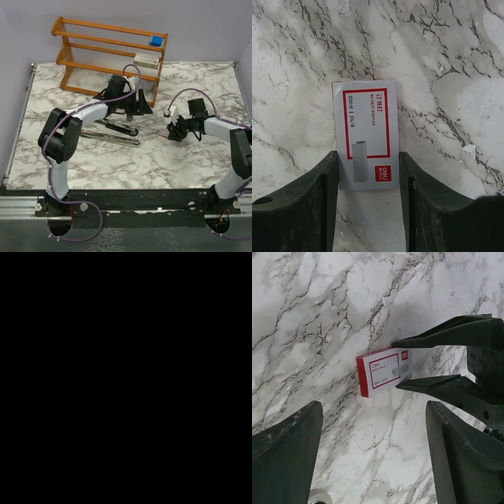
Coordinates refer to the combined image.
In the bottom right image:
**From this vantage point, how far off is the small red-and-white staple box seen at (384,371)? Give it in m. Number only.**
0.28

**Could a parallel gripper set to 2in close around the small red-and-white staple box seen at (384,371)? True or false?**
true

